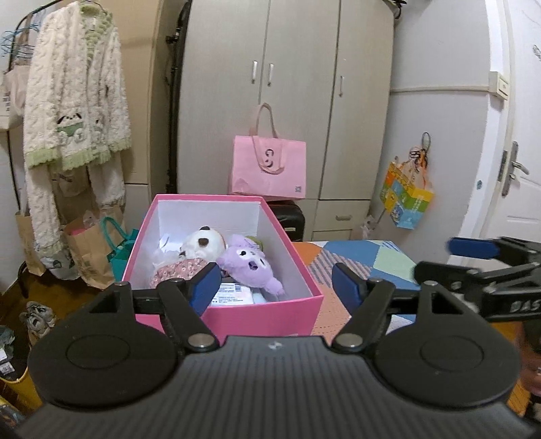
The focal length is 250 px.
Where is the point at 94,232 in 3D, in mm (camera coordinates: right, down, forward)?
(-744, 101, 855)

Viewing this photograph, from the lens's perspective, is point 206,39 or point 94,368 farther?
point 206,39

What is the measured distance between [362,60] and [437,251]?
38.10 inches

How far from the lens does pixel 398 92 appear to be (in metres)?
1.14

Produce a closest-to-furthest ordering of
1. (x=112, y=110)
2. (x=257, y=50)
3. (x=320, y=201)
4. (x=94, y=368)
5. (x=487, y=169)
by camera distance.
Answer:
(x=94, y=368) → (x=487, y=169) → (x=112, y=110) → (x=257, y=50) → (x=320, y=201)

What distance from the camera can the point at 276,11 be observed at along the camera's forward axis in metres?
0.88

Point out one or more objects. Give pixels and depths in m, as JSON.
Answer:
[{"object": "bed", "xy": [355, 260], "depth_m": 0.509}, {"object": "open pink box", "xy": [237, 317], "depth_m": 0.218}]

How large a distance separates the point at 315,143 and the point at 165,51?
92.5 centimetres

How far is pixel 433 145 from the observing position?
905 millimetres

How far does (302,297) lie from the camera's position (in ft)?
0.94

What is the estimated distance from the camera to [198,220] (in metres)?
0.47

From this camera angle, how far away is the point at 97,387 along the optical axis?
3.4 cm

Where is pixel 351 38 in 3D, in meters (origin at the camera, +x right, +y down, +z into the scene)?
(0.388, -0.843, 1.001)

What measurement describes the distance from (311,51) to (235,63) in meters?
0.36

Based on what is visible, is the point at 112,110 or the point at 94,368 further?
the point at 112,110

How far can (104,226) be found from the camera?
35.57 inches

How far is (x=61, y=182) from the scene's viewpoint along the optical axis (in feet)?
3.15

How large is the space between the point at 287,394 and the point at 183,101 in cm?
111.2
